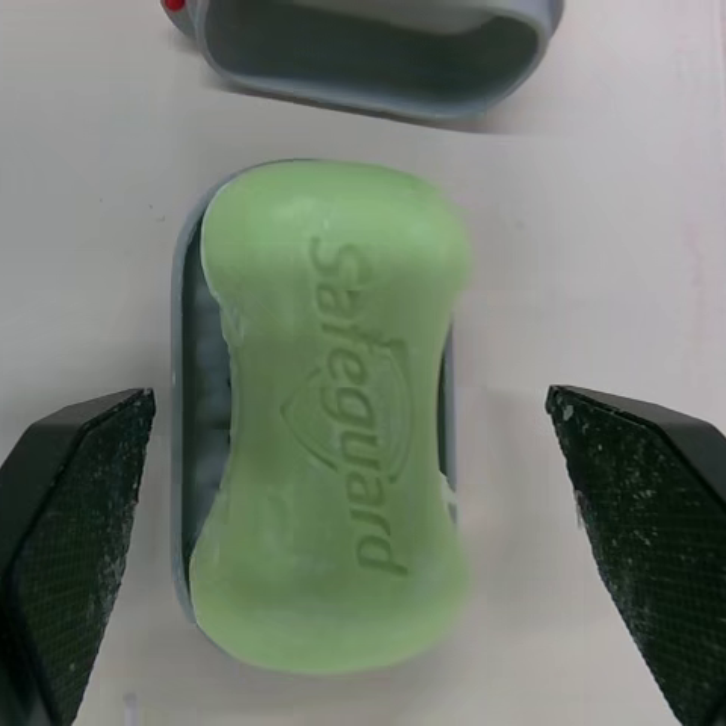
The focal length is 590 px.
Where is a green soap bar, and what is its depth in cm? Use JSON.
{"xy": [331, 452], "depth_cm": 9.1}
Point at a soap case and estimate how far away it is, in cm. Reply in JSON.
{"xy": [179, 452], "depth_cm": 10.8}
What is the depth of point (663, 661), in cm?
7.1
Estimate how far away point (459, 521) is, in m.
0.10
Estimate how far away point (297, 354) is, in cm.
9.2
